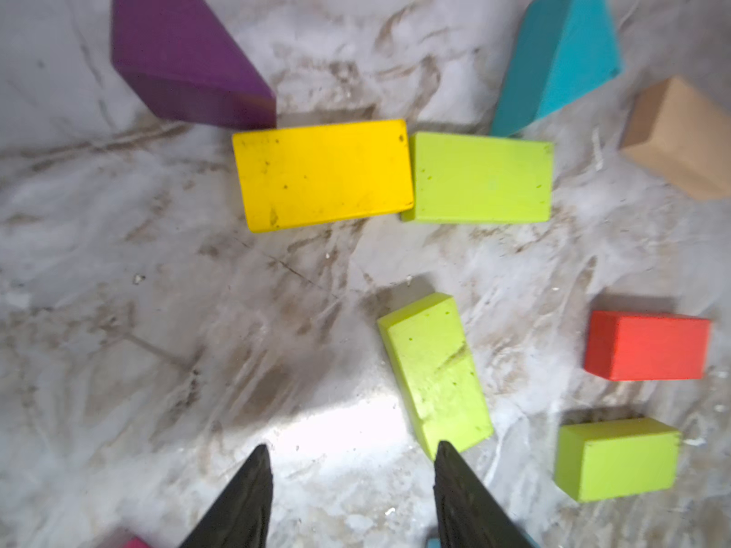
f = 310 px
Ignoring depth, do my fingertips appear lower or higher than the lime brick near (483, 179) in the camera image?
The fingertips are lower in the camera image.

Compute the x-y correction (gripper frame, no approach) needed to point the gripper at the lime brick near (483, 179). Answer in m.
The sideways and vertical offset from the gripper's axis to the lime brick near (483, 179) is 0.050 m right and 0.068 m up.

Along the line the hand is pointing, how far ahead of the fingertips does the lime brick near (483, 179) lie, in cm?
The approach depth from the fingertips to the lime brick near (483, 179) is about 6.0 cm.

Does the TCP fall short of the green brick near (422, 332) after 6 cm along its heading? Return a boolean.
false

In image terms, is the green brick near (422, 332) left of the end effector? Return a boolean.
false

